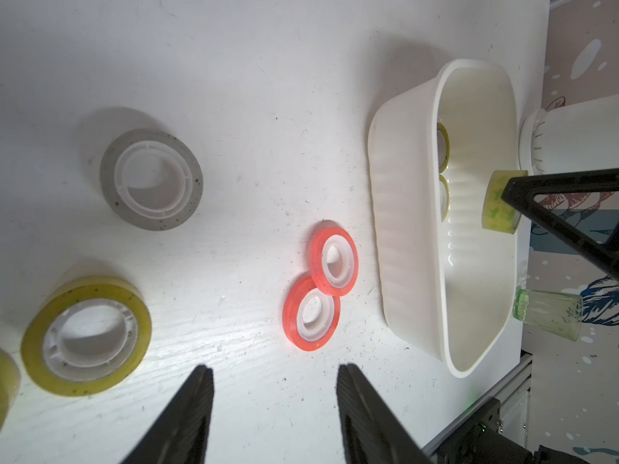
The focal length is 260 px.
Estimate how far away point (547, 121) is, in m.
0.43
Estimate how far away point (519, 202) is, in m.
0.17
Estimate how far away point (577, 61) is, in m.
0.53
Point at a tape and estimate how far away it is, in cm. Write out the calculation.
Position in the image: (76, 364)
Opposite edges: (44, 305), (133, 370)
Span in the image = √((133 − 44)² + (370 − 305)²) = 110 px
True span ≈ 4.7 cm
Depth = focal length × true span ÷ span in the image = 260 × 4.7 ÷ 110 = 11.1 cm
